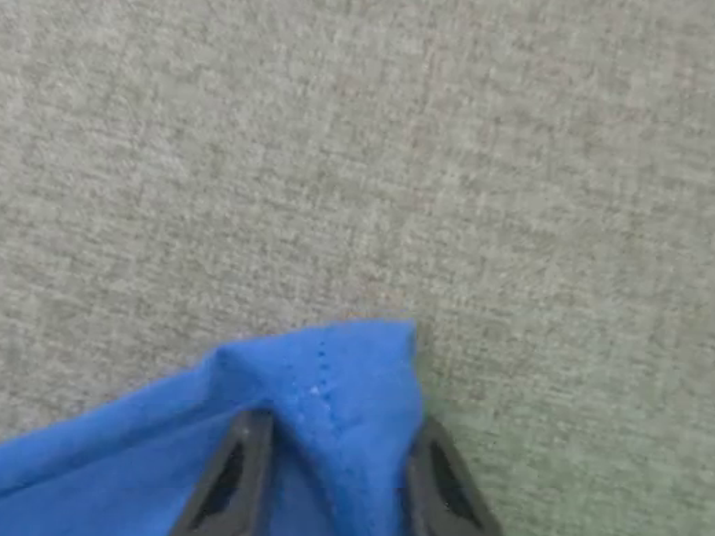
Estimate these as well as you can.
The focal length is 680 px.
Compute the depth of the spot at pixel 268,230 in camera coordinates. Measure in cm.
10.4 cm
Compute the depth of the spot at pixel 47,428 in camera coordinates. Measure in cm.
9.0 cm
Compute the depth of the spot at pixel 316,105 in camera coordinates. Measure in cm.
11.1 cm
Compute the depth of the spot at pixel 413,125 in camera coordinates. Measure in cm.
11.2 cm
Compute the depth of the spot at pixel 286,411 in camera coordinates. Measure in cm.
8.9 cm
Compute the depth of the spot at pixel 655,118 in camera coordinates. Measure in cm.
11.8 cm
